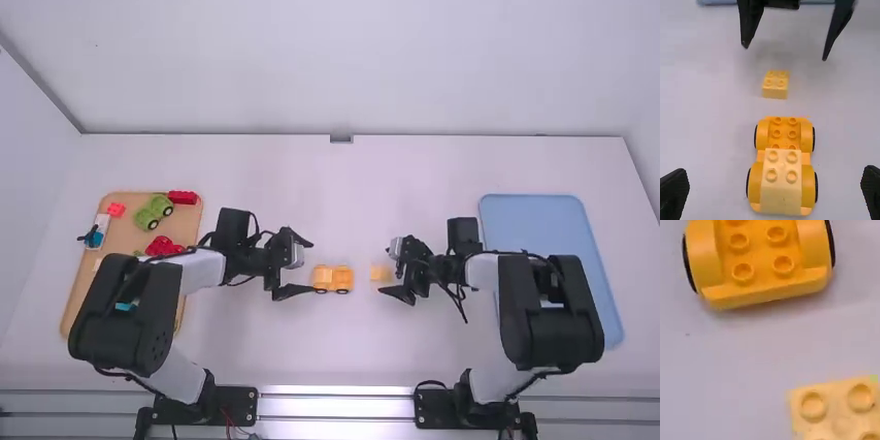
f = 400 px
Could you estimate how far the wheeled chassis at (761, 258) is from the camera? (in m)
The wheeled chassis at (761, 258) sits about 0.164 meters away.
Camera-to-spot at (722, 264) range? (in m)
Roughly 0.161 meters from the viewpoint.
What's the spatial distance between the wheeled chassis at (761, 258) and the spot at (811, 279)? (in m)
Roughly 0.023 meters.
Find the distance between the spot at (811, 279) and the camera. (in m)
0.158 meters, roughly.
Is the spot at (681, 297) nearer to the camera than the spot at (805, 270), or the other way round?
The spot at (805, 270) is the nearer one.
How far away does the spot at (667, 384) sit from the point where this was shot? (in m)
I'd estimate 0.167 meters.
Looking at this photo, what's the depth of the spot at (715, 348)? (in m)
Close to 0.172 meters.
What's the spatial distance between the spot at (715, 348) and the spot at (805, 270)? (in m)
Looks like 0.049 meters.
